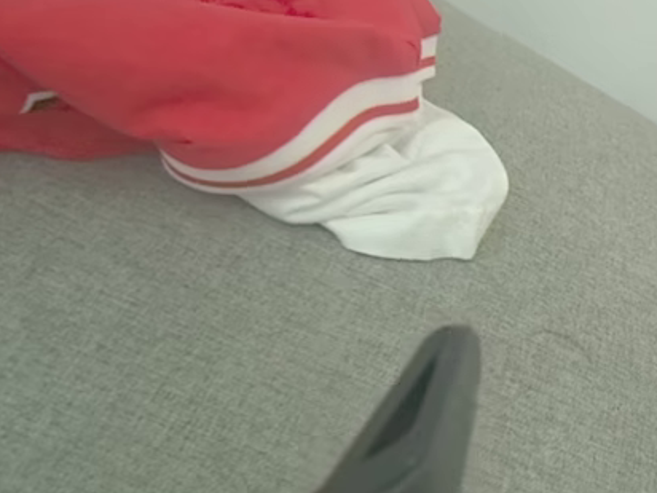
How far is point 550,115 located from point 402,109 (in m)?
0.14

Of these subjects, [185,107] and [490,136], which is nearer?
[185,107]

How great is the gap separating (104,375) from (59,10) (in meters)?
0.09

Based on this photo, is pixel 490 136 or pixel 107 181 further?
pixel 490 136

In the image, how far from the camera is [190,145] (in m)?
0.23

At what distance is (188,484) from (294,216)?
0.297 feet

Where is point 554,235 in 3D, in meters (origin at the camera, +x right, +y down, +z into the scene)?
(0.085, -0.006, 0.294)

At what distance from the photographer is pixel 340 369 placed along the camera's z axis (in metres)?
0.23

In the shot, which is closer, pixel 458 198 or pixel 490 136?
pixel 458 198

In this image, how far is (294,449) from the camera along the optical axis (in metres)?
0.20

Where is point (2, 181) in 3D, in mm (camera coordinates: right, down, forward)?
(-82, -16, 245)

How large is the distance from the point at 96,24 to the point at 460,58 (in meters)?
0.21

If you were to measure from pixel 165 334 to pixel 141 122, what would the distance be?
0.05m

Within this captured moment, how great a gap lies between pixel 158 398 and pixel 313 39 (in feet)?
0.35

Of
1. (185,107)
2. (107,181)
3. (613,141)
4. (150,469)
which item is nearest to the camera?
(150,469)

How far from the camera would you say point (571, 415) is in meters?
0.23

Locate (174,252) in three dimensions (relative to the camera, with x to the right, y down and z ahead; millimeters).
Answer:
(-40, 3, 241)

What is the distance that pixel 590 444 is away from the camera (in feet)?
0.73

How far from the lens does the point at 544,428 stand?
22.4 centimetres

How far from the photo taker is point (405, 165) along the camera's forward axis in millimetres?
270

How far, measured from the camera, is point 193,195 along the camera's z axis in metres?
0.26

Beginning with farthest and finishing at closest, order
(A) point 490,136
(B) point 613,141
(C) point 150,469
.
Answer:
1. (B) point 613,141
2. (A) point 490,136
3. (C) point 150,469

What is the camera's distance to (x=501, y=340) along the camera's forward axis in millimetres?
246
